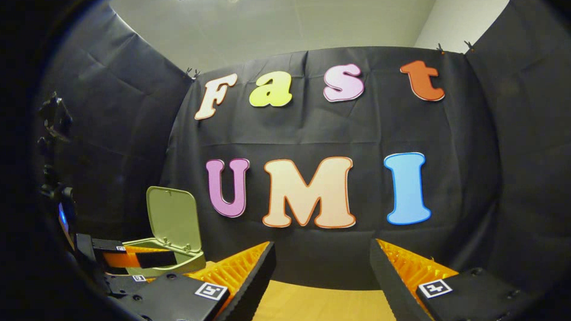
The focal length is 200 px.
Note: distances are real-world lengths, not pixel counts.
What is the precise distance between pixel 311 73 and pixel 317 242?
35.55 inches

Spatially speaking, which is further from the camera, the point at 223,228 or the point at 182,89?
the point at 182,89

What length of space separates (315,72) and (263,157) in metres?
0.56

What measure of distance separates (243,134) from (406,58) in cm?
95.5

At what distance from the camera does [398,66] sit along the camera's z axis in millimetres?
730

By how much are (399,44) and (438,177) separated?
2.23 meters

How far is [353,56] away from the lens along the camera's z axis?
845 mm

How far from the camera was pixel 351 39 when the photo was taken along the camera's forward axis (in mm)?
1805

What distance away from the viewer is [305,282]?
0.65 metres

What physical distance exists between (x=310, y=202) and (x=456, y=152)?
0.63m

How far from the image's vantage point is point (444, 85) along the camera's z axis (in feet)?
2.01

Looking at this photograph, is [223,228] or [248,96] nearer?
[223,228]

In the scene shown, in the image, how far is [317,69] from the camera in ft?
2.94

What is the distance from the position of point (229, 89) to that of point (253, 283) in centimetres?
115.7

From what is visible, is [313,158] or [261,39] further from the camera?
[261,39]

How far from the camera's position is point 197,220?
47.4 centimetres

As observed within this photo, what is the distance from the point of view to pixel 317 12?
1.47 meters

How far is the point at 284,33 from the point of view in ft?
6.01

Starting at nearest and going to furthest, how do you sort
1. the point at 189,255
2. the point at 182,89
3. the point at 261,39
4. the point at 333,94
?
the point at 189,255
the point at 333,94
the point at 182,89
the point at 261,39

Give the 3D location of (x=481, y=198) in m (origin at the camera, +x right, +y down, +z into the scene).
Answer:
(0.741, 0.183, 0.439)

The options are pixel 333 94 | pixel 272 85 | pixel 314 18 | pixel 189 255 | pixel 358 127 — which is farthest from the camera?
pixel 314 18

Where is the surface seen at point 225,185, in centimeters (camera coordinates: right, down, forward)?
(-28.8, 13.2, 87.5)

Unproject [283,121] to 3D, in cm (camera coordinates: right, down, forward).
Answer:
(-1.4, -19.8, 85.9)
